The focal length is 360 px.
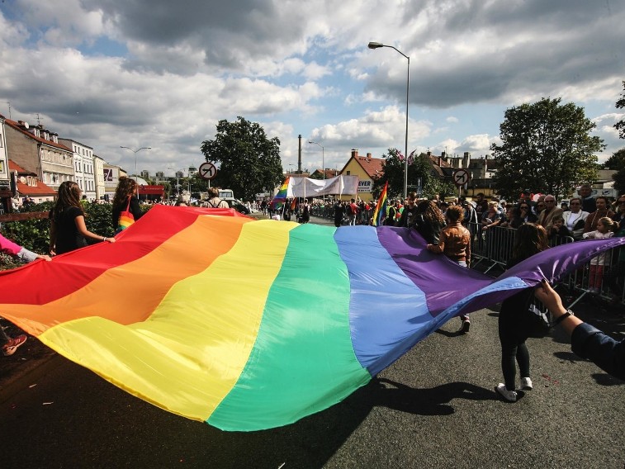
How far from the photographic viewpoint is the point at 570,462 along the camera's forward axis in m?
2.70

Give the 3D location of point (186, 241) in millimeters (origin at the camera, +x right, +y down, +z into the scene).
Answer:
(-1656, 92, 4779)

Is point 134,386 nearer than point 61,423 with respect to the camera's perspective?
Yes

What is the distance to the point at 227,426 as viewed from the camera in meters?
2.12

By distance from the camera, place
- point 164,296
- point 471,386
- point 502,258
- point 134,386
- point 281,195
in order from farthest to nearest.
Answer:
1. point 281,195
2. point 502,258
3. point 471,386
4. point 164,296
5. point 134,386

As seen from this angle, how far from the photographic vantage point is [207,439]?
3094mm

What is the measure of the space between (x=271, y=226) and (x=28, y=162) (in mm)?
73174

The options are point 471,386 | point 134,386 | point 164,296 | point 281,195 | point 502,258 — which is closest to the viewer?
point 134,386

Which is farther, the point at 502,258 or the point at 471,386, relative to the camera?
the point at 502,258

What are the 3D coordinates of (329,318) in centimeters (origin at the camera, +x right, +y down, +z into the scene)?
(16, 75, 326)

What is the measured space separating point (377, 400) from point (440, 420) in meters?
0.63

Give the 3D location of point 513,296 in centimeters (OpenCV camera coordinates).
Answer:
(199, 62, 356)

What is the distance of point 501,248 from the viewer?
9060mm

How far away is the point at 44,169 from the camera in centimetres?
6404

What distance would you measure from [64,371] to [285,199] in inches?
896

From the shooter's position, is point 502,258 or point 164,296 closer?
point 164,296

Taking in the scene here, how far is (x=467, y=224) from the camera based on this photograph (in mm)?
10975

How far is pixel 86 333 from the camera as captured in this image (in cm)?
237

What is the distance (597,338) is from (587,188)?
26.7 feet

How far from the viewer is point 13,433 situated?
3.18m

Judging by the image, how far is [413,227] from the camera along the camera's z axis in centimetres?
585

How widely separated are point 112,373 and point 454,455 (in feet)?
8.32

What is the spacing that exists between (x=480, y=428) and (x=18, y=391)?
15.1 ft
